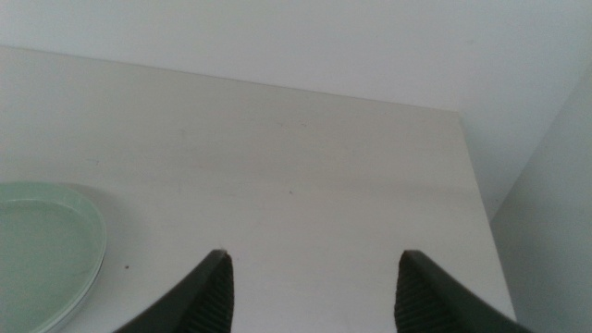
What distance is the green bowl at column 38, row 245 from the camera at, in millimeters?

About 382 millimeters.

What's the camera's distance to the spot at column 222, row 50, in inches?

About 24.3 inches.

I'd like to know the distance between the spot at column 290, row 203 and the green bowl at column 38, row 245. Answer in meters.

About 0.245 meters.

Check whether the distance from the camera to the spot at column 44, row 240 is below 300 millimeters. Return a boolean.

False

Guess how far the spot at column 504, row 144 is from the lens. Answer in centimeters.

About 68.0 centimeters.

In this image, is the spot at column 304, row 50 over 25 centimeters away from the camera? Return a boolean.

True

